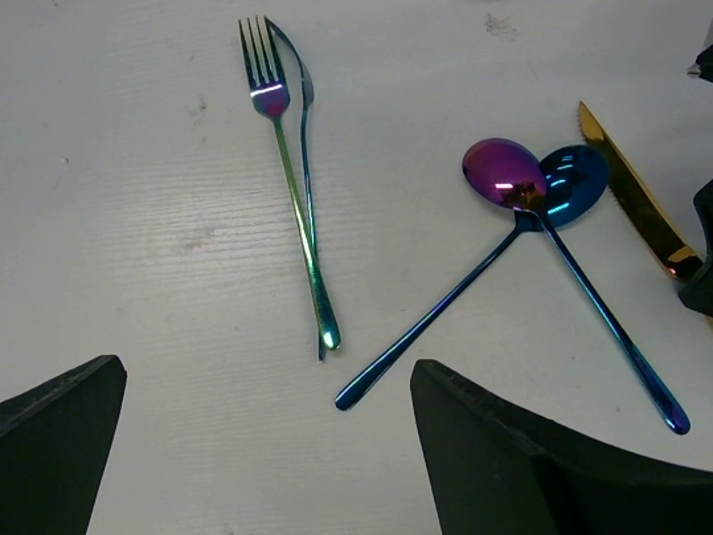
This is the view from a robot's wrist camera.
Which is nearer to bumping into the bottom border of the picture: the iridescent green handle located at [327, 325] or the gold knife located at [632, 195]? The iridescent green handle.
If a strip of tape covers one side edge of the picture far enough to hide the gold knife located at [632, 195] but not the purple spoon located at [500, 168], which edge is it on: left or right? Right.
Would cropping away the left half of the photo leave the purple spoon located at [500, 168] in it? Yes.
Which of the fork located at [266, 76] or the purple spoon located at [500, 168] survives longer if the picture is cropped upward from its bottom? The fork.
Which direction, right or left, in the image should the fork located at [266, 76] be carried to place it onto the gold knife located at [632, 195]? Right.
